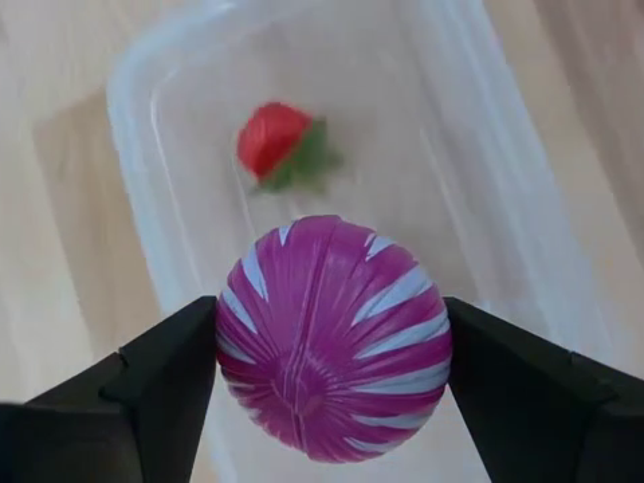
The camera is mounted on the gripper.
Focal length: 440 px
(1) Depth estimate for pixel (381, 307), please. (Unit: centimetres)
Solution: 8.4 cm.
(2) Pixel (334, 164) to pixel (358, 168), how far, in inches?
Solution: 0.4 in.
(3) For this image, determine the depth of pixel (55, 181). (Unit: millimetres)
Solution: 211 mm.
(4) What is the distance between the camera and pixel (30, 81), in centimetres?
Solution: 21.6 cm.
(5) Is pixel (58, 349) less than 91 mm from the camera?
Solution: No.
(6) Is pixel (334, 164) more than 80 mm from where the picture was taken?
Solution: Yes.
